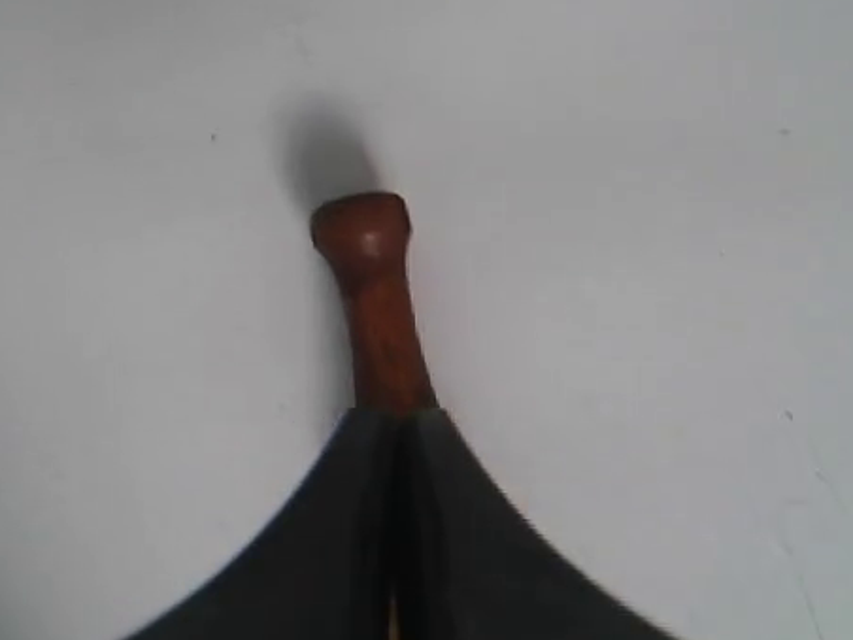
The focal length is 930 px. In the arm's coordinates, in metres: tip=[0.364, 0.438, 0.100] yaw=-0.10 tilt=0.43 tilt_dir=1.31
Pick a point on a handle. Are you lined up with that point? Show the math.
Handle: at (361, 231)
Spot straight below the gripper: (347, 431)
Offset right in the image ≈ 0.000 m
Offset up in the image ≈ 0.046 m
Image right, in the arm's axes = (cos(yaw), sin(yaw)) = (cos(-0.10), sin(-0.10)) = (0.995, -0.100)
Image up, in the arm's axes = (-sin(yaw), cos(yaw)) = (0.100, 0.995)
Move = offset right · image right + offset up · image up = 0.000 · (0.995, -0.100) + 0.046 · (0.100, 0.995) = (0.005, 0.046) m
New position = tip + move = (0.364, 0.438) + (0.005, 0.046) = (0.369, 0.484) m
Length of the move = √(0.005² + 0.046²) = 0.046 m
Lined up (within 0.02 m)? 0.046 ≥ 0.02, so no
